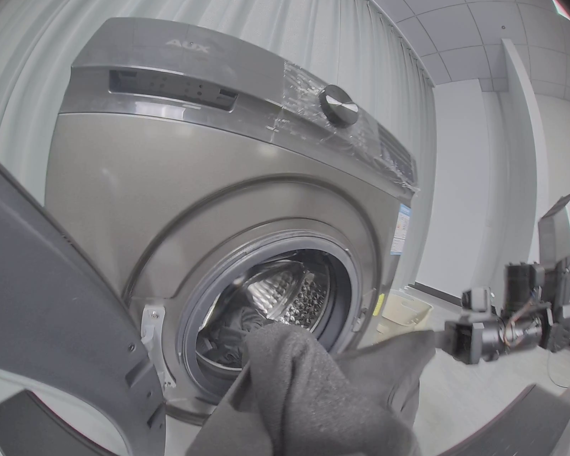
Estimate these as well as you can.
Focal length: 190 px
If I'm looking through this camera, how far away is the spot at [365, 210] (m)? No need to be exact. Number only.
0.29
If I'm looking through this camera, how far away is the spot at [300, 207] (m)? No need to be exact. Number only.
0.23
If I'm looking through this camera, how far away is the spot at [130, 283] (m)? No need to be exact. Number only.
0.14
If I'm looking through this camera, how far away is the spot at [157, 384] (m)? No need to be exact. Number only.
0.12
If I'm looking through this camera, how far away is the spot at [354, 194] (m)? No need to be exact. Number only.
0.26
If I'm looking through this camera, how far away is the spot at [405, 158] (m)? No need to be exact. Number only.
0.34
